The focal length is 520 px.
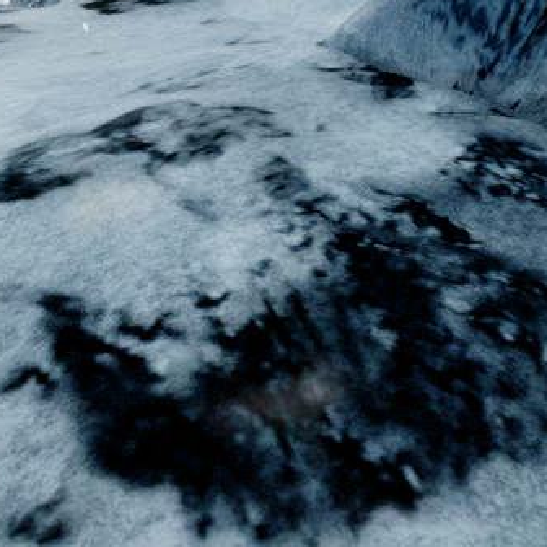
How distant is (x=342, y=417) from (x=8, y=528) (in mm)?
602

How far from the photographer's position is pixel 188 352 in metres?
1.05

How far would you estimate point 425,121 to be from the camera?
231cm

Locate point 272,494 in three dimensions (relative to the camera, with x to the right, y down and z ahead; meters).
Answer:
(-0.01, 0.36, 0.85)

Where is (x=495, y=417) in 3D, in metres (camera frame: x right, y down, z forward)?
(0.40, 0.27, 1.06)

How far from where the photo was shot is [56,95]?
2.95m

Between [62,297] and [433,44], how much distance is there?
93.8 inches

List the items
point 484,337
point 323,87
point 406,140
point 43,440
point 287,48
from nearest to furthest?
point 43,440, point 484,337, point 406,140, point 323,87, point 287,48

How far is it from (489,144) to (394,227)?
0.82 m

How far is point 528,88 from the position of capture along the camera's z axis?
255 cm

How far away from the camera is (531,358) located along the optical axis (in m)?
1.20

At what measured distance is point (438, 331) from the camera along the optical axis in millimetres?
1219

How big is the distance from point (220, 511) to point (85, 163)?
1.38 metres

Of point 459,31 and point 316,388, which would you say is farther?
point 459,31

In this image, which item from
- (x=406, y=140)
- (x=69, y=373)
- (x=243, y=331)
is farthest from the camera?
(x=406, y=140)

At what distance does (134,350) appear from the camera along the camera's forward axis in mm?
1047

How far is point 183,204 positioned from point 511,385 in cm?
96

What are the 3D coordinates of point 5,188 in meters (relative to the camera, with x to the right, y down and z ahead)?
(-0.94, -0.30, 1.69)

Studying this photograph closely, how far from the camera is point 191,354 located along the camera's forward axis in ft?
3.43

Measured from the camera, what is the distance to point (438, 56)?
2797 millimetres

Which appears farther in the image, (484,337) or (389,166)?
(389,166)

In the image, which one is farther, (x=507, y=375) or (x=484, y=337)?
(x=484, y=337)

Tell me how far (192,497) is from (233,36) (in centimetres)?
395
